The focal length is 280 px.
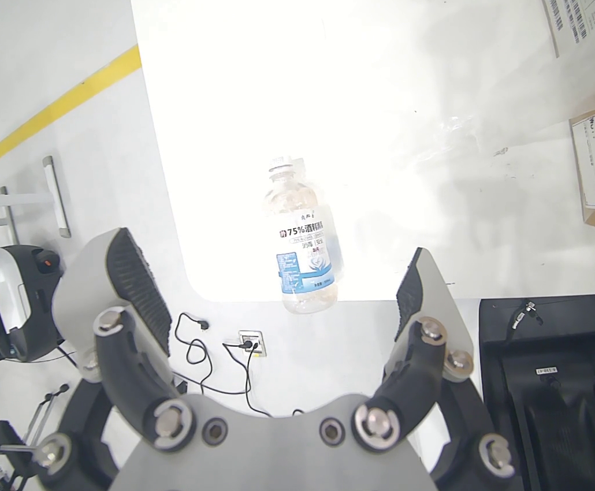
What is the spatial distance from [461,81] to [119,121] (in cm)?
144.2

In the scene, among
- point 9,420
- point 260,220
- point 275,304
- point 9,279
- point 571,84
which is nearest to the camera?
point 571,84

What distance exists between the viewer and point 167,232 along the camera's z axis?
4.046ft

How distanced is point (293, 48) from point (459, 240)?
0.286m

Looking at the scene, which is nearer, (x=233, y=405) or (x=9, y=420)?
(x=233, y=405)

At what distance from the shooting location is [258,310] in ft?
3.704

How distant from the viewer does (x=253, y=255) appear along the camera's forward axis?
0.392m

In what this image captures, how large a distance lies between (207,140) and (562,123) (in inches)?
15.55

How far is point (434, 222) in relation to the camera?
304mm

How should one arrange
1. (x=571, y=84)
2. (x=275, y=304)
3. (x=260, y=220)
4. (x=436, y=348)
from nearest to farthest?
(x=436, y=348), (x=571, y=84), (x=260, y=220), (x=275, y=304)

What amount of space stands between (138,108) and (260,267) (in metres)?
1.208

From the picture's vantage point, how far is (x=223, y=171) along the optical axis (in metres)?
0.380

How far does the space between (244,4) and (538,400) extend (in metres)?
0.868

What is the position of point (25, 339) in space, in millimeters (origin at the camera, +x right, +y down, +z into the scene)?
(-1498, 523, 1361)

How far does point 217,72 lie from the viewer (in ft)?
1.153

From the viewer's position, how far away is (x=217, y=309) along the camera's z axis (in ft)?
3.943

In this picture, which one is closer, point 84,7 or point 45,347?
point 84,7

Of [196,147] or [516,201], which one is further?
[196,147]

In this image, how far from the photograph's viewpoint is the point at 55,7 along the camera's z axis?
1.228m

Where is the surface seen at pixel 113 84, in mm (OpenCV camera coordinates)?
(-866, -759, 1187)

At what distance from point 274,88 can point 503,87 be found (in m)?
0.239

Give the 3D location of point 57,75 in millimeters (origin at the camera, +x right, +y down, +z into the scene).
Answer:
(-1299, -923, 1308)

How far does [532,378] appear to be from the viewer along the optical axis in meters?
0.581
